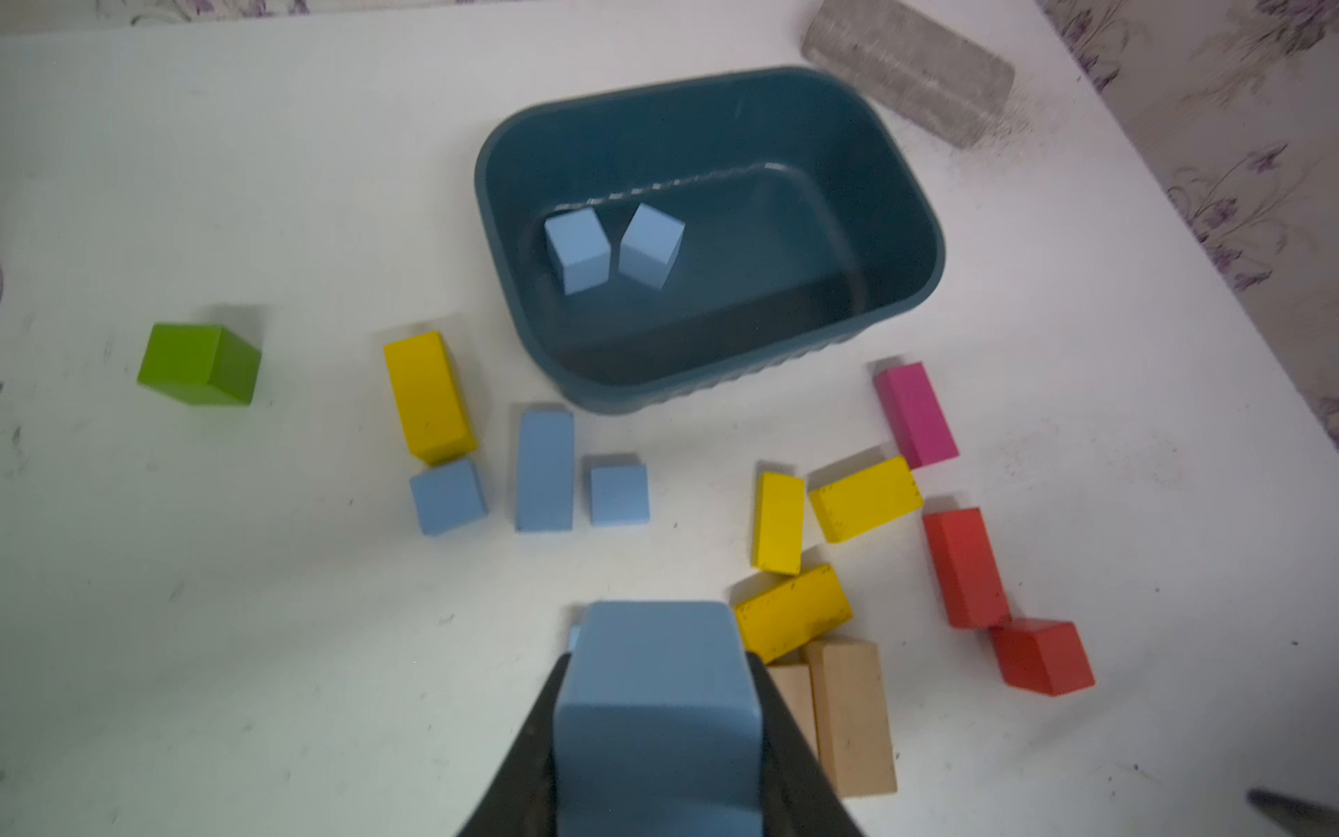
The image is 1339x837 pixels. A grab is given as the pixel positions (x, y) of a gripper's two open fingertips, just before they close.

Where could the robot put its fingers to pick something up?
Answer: [[130, 416], [293, 332]]

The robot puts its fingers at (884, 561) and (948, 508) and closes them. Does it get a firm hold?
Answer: No

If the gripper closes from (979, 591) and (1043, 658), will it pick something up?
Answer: No

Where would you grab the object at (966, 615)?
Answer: [[941, 631], [1008, 578]]

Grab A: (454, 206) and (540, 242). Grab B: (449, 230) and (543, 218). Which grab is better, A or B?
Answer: B

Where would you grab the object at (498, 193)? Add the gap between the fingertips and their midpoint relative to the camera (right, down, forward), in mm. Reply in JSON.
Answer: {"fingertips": [[563, 312], [687, 257]], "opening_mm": 89, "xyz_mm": [-21, -76, 295]}

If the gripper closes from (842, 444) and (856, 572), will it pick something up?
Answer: Yes

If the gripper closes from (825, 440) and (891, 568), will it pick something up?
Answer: Yes

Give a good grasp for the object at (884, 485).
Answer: [[842, 458], [880, 545]]

